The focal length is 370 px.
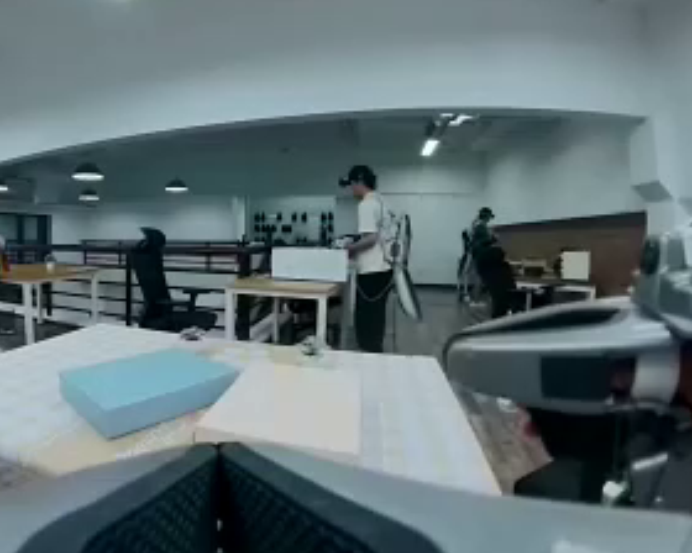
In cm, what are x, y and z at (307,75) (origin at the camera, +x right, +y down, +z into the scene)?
(-23.5, -167.1, 290.1)

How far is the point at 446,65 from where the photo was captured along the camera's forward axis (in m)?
2.825

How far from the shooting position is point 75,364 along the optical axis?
2.572ft

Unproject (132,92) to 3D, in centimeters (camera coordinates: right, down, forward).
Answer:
(-199.5, -186.3, 299.8)

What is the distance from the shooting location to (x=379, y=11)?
279.6 centimetres

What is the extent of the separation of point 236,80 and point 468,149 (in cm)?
436.5

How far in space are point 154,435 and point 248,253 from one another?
9.294ft

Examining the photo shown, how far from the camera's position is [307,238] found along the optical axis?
5.928 metres

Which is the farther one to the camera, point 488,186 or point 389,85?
point 488,186

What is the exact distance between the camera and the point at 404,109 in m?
2.914

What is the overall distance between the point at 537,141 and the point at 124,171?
6.265m

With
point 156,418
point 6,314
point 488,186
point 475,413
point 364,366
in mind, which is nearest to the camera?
point 156,418

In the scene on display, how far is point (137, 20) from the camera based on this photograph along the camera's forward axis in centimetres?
286.9

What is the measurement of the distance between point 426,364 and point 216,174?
5.488m

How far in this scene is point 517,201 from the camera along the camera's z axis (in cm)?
596.5

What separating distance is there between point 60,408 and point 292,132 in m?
5.434

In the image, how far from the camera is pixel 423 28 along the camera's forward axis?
2793 mm

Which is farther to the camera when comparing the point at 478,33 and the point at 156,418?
the point at 478,33

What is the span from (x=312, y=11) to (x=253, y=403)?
10.873 feet

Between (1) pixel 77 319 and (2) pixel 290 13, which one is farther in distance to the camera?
(1) pixel 77 319

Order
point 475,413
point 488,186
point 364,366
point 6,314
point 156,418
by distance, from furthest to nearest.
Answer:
point 488,186 → point 6,314 → point 475,413 → point 364,366 → point 156,418

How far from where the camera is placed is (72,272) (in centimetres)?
283.7

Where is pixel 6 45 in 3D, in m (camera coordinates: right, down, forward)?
(-3.995, -3.005, 2.844)
